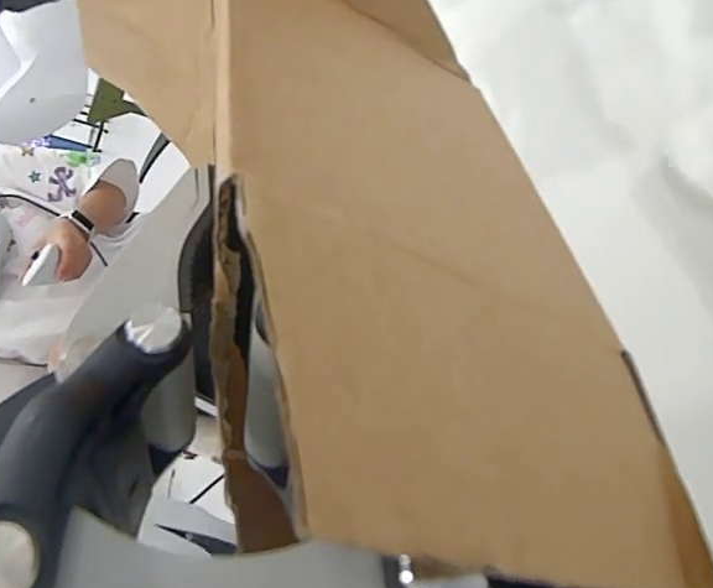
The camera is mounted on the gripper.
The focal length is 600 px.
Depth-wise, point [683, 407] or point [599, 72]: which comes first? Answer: Point [683, 407]
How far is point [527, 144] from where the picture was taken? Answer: Roughly 315 mm
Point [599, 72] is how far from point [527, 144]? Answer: Roughly 51 mm
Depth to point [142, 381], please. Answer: Roughly 80 mm
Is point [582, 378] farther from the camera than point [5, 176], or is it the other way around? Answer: Point [5, 176]
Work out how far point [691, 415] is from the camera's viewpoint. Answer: Roughly 235 mm
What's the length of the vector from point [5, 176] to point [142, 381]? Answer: Roughly 984 mm
